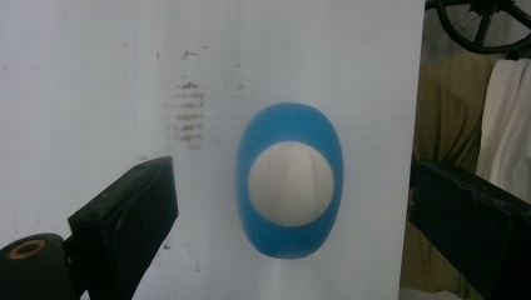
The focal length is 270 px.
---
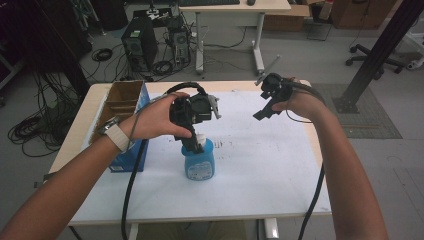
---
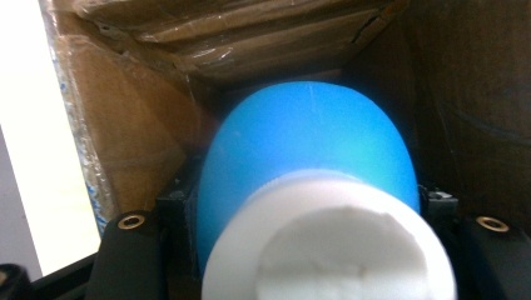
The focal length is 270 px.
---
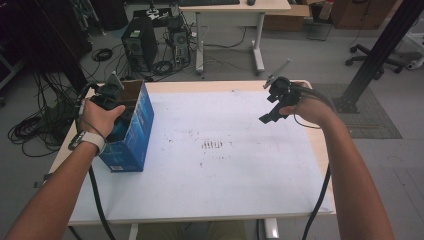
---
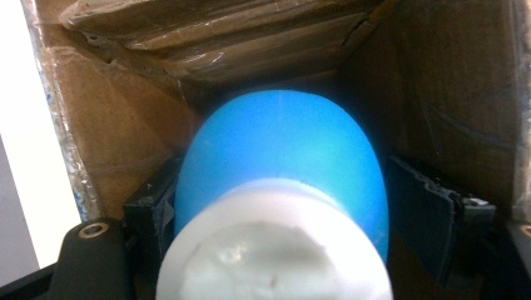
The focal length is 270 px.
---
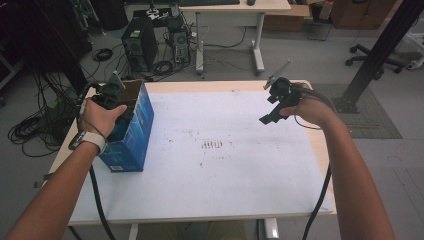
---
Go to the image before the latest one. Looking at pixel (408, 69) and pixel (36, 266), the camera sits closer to pixel (408, 69).
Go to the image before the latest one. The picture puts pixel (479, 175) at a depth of 2.5 inches.
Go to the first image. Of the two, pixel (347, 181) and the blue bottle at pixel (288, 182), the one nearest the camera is the blue bottle at pixel (288, 182).
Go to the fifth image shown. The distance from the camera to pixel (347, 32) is 4.9 inches.
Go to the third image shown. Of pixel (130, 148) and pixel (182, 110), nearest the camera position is pixel (130, 148).
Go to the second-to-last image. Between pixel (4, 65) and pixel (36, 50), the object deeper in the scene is pixel (4, 65).
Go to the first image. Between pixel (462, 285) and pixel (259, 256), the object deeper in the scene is pixel (462, 285).
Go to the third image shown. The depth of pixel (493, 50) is 2.6 inches.
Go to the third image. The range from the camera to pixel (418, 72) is 3.9 inches.
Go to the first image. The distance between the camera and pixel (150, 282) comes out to 12.1 inches.
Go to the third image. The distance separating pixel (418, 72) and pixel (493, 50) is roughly 1.3 inches.
